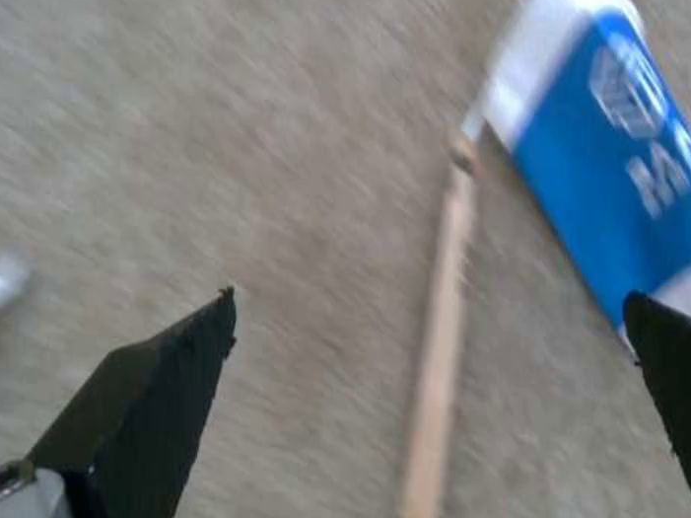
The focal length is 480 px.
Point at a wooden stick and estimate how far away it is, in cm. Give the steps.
Pixel: (433, 407)
Edges: (418, 379), (455, 384)
Size in pixels = sqrt((455 - 418)^2 + (384 - 379)^2) = 37 px
Actual size: about 1.7 cm
Depth = focal length * actual size / size in pixels = 480 * 1.7 / 37 = 22.1 cm
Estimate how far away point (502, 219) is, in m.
0.24
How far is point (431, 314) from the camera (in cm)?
22.3
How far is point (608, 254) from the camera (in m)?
0.21
